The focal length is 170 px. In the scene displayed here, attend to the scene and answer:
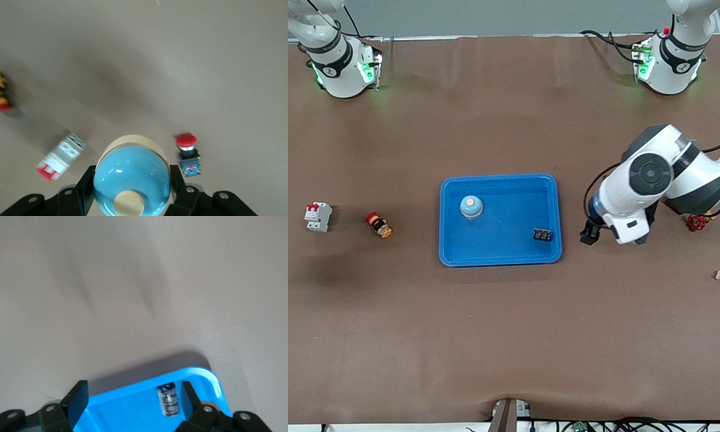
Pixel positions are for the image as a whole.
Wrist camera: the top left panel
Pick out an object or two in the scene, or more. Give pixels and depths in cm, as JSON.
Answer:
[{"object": "blue bell", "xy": [132, 177], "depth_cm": 11.3}]

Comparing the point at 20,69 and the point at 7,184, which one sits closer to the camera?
the point at 20,69

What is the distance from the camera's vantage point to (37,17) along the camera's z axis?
0.297 m

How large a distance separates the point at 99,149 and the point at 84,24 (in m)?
0.239

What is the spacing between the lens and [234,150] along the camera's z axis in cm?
35.2

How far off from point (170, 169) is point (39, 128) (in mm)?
313

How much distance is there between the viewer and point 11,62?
317mm

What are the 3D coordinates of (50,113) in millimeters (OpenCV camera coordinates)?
(-186, 11, 342)

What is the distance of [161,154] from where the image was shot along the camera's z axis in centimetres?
13.6

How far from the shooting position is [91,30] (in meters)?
0.301

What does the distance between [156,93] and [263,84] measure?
19.7 cm

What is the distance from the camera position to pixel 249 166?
361 mm

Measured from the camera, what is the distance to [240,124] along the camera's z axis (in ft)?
1.108

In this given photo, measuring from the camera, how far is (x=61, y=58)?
314 millimetres

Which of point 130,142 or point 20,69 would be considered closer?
point 130,142

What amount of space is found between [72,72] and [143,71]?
13.1 cm

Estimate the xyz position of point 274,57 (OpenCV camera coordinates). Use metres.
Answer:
(0.228, -0.090, 0.305)

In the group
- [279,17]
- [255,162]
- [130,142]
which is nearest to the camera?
[130,142]
